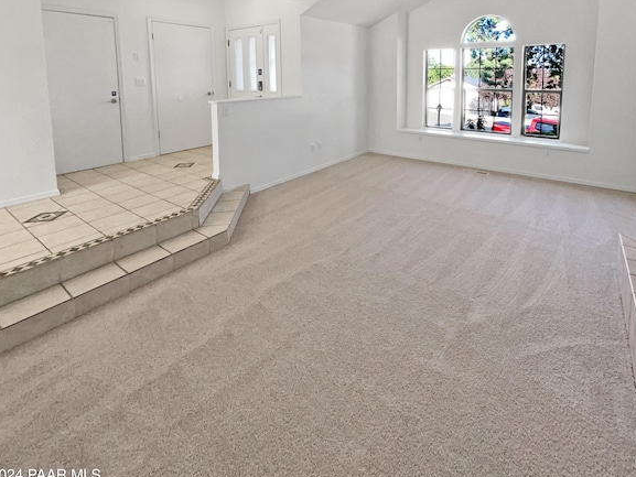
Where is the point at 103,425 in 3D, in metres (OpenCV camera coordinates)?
(-0.95, 0.83, 2.07)

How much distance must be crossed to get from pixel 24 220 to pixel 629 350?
450cm

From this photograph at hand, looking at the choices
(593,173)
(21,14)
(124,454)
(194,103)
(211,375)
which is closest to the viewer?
(124,454)

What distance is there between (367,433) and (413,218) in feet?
10.4

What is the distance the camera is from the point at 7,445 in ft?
6.47

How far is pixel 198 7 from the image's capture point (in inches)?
277

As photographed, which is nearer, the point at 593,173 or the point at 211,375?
the point at 211,375

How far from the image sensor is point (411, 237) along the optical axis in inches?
171

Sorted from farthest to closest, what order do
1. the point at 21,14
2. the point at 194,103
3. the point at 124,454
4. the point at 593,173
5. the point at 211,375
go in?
the point at 194,103 → the point at 593,173 → the point at 21,14 → the point at 211,375 → the point at 124,454

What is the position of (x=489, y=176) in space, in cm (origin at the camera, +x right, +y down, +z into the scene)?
(254, -91, 673)

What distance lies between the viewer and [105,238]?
11.4ft

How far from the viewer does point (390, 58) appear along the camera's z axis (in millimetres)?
7860

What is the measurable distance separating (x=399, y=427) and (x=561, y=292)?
1.86 m

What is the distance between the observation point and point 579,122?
637 cm

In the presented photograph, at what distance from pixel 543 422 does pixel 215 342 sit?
175 centimetres

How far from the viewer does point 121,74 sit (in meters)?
6.25

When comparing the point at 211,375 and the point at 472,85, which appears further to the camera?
the point at 472,85

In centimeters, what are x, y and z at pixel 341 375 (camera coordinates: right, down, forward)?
(12, 71, 239)

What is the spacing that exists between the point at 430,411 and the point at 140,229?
265 cm

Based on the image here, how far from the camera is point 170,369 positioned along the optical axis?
2466 mm

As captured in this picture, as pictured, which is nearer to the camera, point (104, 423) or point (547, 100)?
point (104, 423)

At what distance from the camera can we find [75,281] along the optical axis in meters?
3.20

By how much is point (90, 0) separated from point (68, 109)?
1.38 meters
